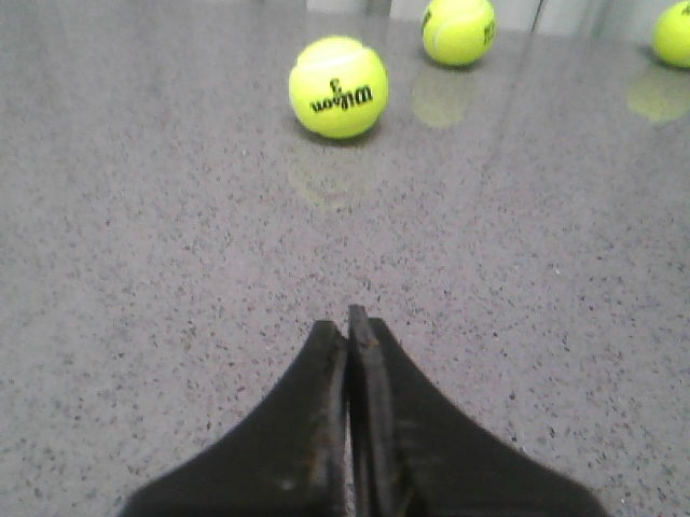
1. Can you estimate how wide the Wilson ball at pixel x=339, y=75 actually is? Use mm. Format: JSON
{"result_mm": 69}
